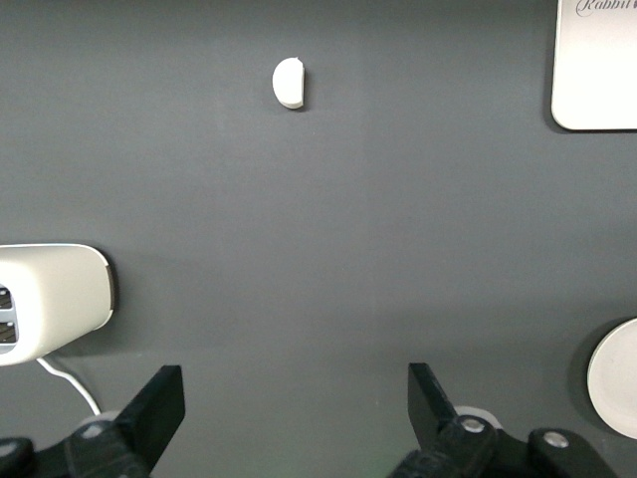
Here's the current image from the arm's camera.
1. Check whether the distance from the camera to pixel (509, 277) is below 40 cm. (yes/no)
no
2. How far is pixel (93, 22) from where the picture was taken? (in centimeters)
55.9
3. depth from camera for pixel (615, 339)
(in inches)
22.8
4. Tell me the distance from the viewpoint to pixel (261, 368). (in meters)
0.611
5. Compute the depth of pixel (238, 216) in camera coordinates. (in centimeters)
58.5
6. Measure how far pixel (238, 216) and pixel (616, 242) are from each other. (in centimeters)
57.1
